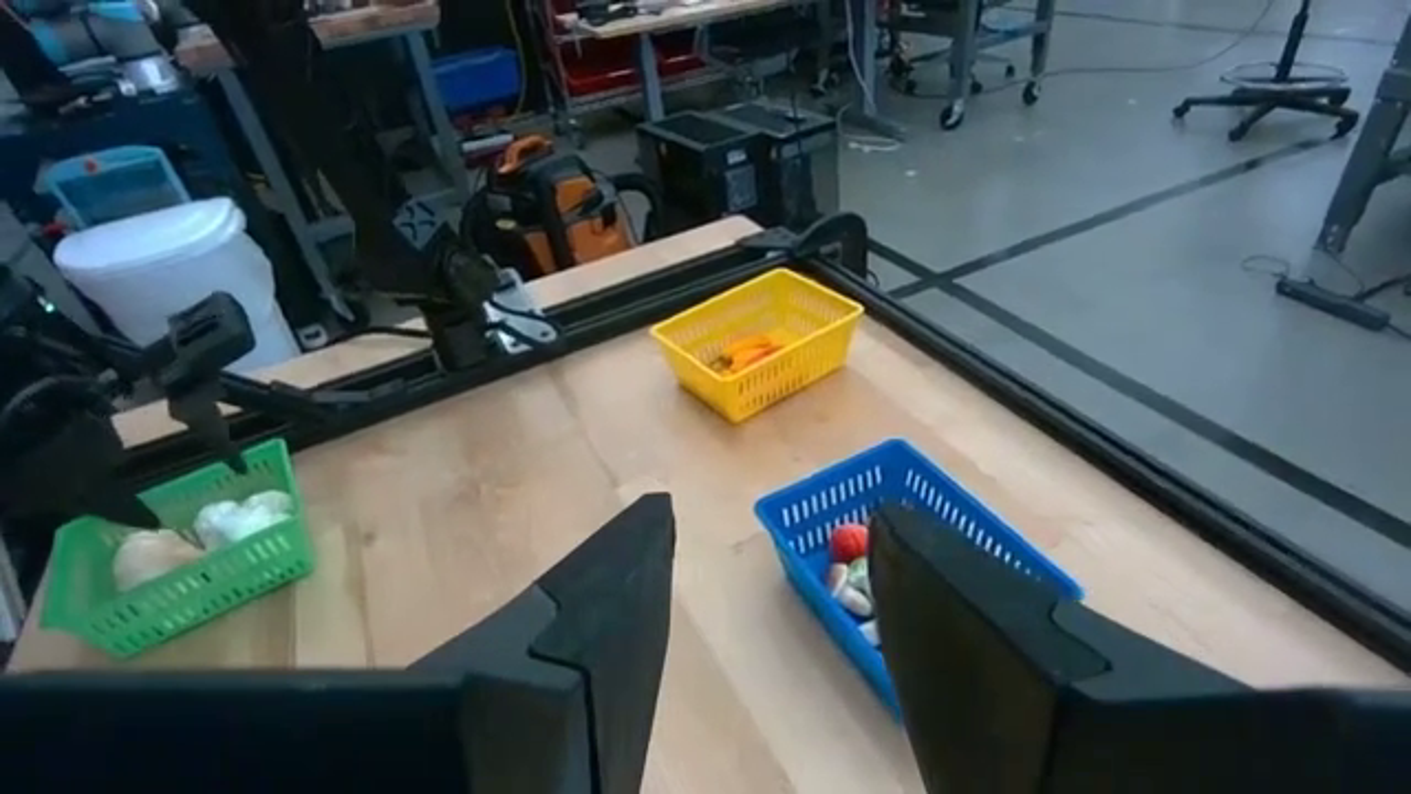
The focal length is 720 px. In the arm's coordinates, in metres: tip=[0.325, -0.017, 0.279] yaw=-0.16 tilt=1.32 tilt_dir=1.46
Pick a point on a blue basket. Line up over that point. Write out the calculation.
Blue basket: pixel (889, 473)
Spot straight below the gripper: below the picture
Error right in the picture ≈ 0.063 m
Error up in the picture ≈ 0.279 m
Picture right, in the arm's axes = (cos(yaw), sin(yaw)) = (cos(-0.16), sin(-0.16)) = (0.987, -0.159)
Picture up, in the arm's axes = (-sin(yaw), cos(yaw)) = (0.159, 0.987)
Move = error right × picture right + error up × picture up = 0.063 × (0.987, -0.159) + 0.279 × (0.159, 0.987) = (0.107, 0.265) m
Target = tip + move = (0.325, -0.017) + (0.107, 0.265) = (0.432, 0.248) m
Distance to move = √(0.107² + 0.265²) = 0.286 m
Lined up already (within 0.02 m)? 0.286 ≥ 0.02, so no
